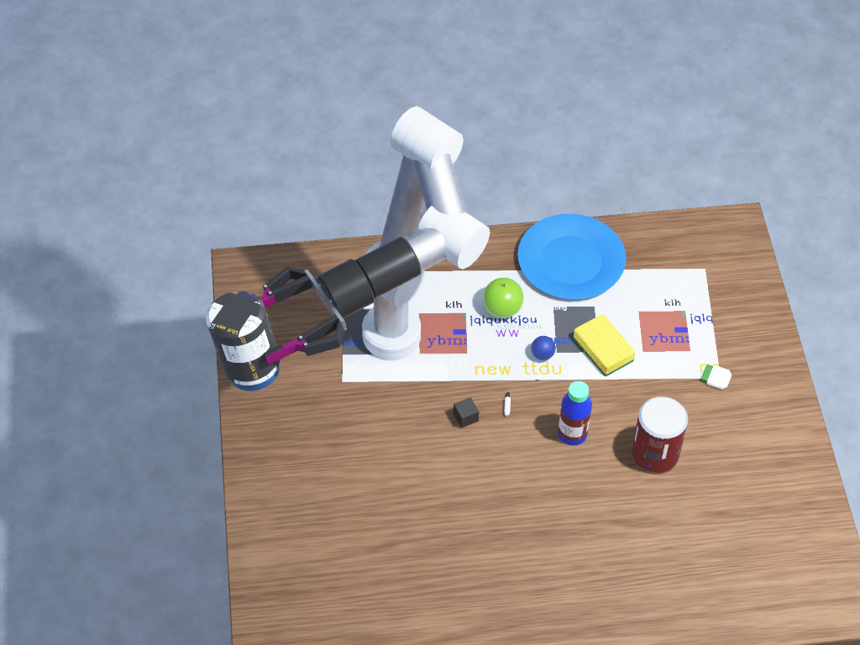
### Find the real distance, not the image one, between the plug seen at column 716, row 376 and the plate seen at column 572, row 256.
about 0.33 m

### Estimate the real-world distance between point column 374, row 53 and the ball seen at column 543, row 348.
about 1.47 m

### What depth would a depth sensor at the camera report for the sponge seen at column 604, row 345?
about 2.72 m

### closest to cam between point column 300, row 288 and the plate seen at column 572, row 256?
point column 300, row 288

